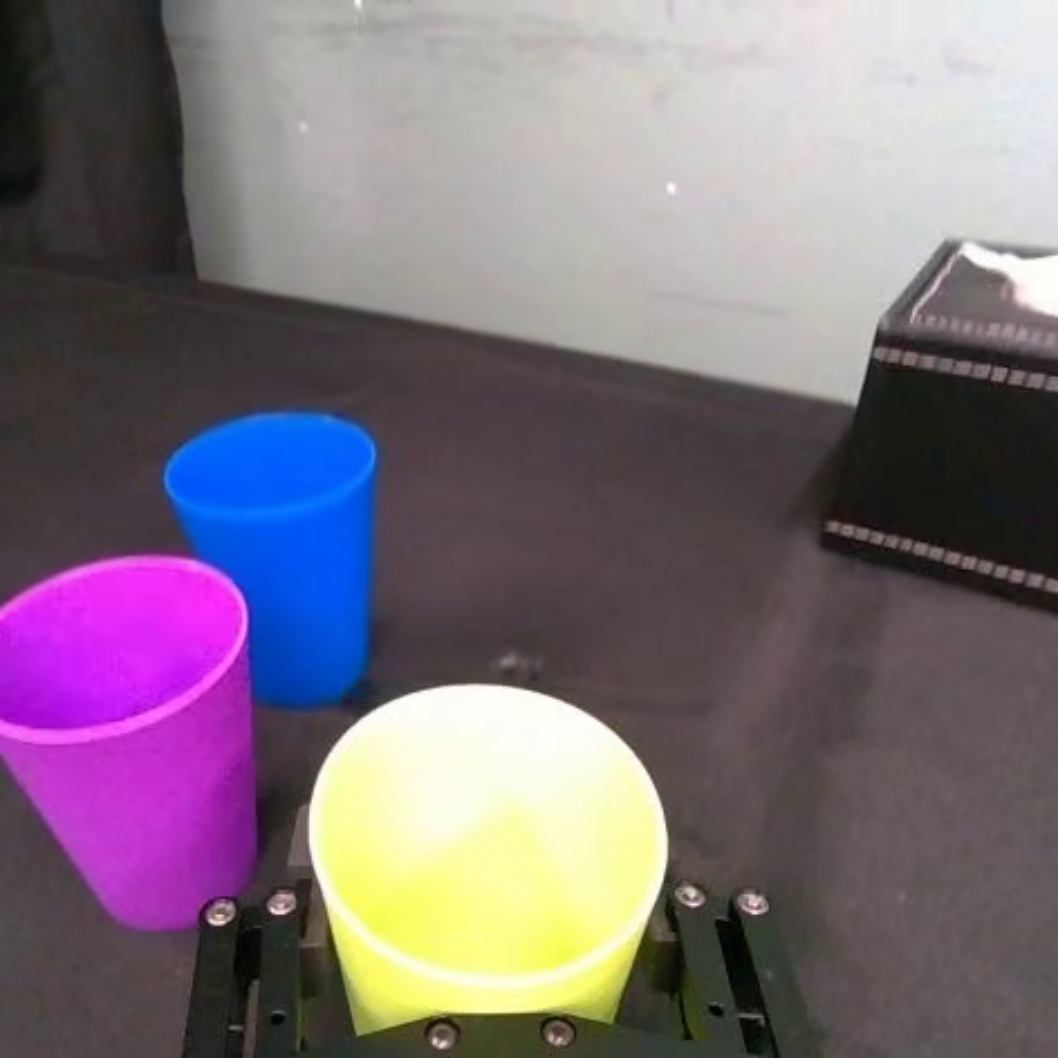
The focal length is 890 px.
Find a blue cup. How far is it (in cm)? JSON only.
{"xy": [274, 548], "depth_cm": 24.8}
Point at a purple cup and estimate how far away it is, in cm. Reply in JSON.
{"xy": [124, 727], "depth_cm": 17.6}
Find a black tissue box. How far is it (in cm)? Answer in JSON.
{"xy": [1007, 429], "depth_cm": 29.8}
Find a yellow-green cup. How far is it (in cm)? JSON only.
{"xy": [487, 850], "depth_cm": 17.9}
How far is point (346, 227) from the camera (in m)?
0.938
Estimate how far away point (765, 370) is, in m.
0.753
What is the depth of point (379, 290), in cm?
95.5
